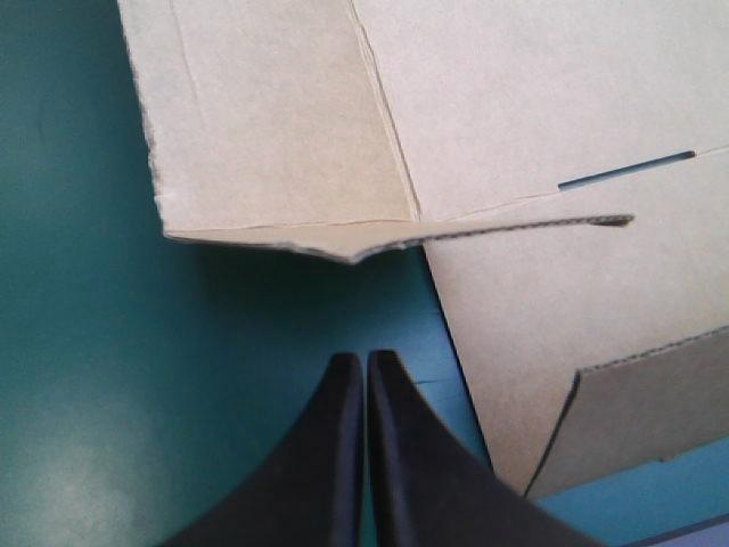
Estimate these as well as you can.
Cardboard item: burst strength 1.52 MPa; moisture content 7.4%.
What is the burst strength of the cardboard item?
1.52 MPa
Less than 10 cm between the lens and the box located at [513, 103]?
No
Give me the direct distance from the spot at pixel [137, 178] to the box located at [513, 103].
15.4 cm
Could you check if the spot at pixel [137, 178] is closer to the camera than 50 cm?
Yes
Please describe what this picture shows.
The picture shows a partly folded piece of light brown cardboard with flaps and a slot, lying on a dark teal surface, with two dark gripper fingers at the bottom edge.
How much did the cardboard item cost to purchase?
The cost of the cardboard item cannot be determined from the photo.
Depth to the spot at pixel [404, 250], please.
21.6 cm
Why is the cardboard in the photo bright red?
The cardboard is not red; it is a light brown or beige colour.
